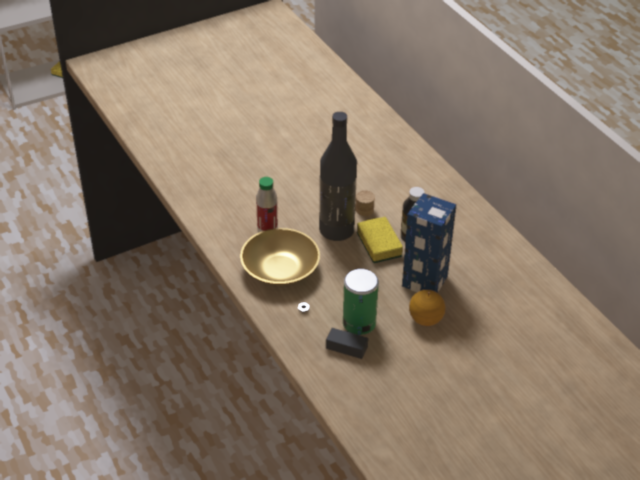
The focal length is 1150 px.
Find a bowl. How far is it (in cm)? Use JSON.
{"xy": [280, 256], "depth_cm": 238.5}
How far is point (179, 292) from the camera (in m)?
3.298
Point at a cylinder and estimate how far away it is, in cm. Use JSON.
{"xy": [365, 203], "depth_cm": 246.0}
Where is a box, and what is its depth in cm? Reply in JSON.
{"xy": [428, 243], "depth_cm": 221.6}
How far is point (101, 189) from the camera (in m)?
3.223
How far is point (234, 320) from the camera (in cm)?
322.1
